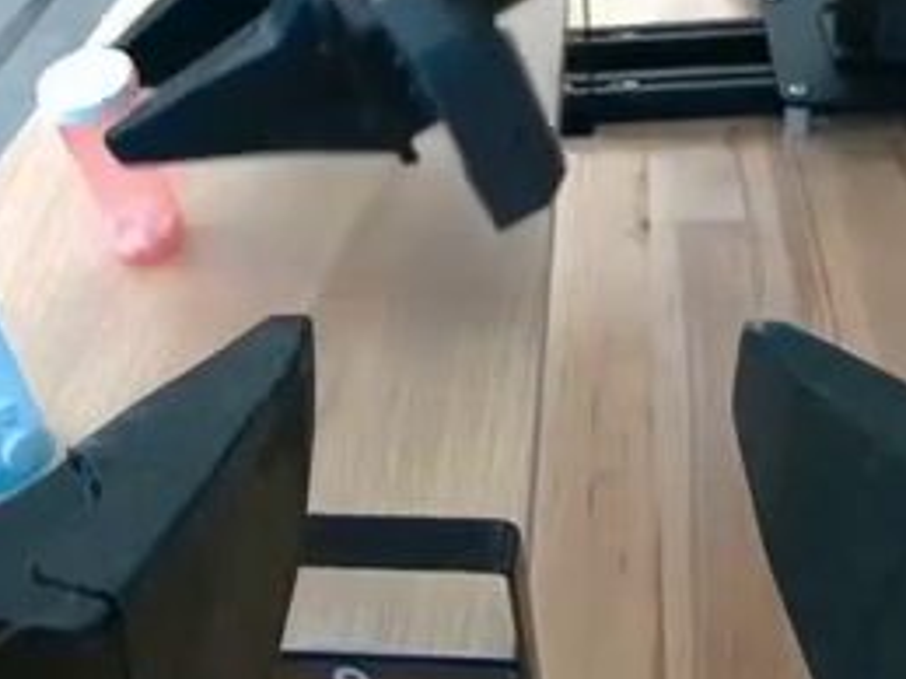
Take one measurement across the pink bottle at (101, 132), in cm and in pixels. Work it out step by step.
Real size: about 6.6 cm
Opposite edges: (75, 53), (146, 265)
Size in the image = sqrt((146 - 75)^2 + (265 - 53)^2) = 224 px
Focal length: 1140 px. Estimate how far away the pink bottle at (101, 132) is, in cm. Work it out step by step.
Distance from the camera = focal length * real size / size in the image = 1140 * 6.6 / 224 = 33.6 cm
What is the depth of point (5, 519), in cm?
6.5
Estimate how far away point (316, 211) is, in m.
0.342
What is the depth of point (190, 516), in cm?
6.7
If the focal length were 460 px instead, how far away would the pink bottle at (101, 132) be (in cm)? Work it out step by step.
Distance from the camera = focal length * real size / size in the image = 460 * 6.6 / 224 = 13.6 cm
